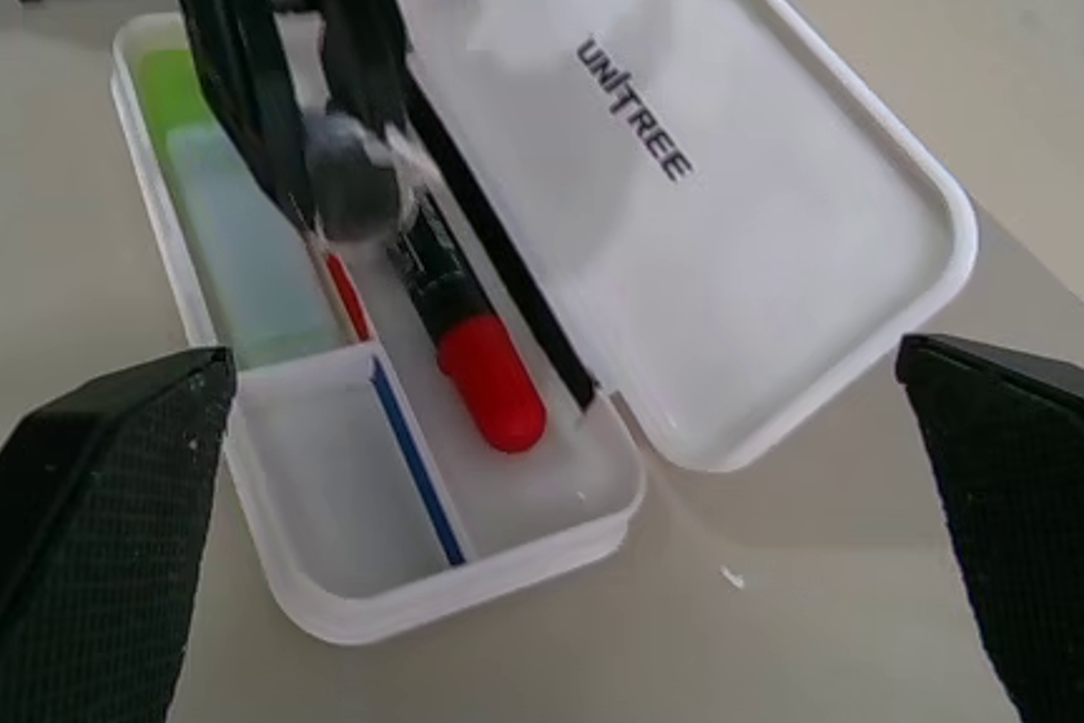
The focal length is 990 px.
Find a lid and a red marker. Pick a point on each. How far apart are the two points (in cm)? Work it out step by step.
Lid: at (733, 229), depth ≈ 22.7 cm
Red marker: at (475, 347), depth ≈ 24.4 cm
Gap across the image ≈ 6.6 cm
Depth gap = 24.4 - 22.7 = 1.7 cm
Total distance = sqrt(gap across the image^2 + depth gap^2) = sqrt(6.6^2 + 1.7^2) = 6.8 cm
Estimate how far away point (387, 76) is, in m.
0.211
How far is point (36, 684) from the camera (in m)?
0.061
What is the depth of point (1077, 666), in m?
0.073
